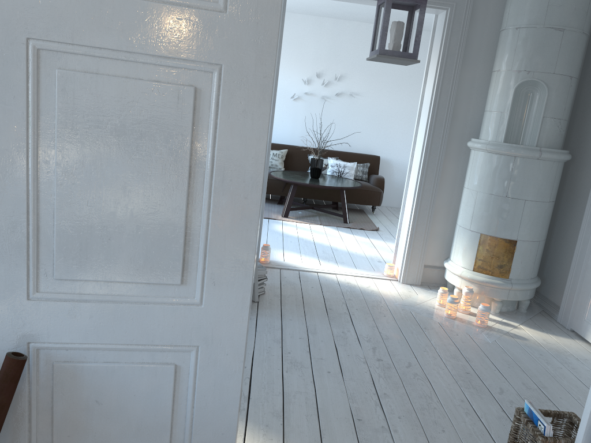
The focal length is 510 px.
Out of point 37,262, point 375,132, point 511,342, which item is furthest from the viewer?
point 375,132

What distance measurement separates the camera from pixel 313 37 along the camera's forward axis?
7890 mm

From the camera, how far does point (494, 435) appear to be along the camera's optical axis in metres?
2.47

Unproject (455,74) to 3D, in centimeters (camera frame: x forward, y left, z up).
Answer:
(419, -131, 128)

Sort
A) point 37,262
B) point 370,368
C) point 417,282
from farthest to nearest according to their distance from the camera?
point 417,282 → point 370,368 → point 37,262

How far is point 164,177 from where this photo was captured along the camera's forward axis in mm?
1230

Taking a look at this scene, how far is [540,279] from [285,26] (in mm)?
5379

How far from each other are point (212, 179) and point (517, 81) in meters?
3.29

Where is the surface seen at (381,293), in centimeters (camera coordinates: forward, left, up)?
(427, -71, -53)

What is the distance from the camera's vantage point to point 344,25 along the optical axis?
786 centimetres

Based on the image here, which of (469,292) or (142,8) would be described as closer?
(142,8)

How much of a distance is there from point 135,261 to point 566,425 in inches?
80.2

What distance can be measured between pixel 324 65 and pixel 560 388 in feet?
20.3

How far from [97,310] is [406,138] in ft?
24.9

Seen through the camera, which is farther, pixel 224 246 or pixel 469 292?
pixel 469 292

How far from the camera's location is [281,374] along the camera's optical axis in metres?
2.79

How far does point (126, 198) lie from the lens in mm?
1226

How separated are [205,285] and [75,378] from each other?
0.41 m

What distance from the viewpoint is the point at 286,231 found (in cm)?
603

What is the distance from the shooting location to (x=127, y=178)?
121 centimetres

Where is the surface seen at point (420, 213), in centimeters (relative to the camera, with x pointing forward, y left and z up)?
(446, -109, 15)

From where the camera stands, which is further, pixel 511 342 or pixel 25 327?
pixel 511 342

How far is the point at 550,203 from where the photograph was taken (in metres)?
3.96
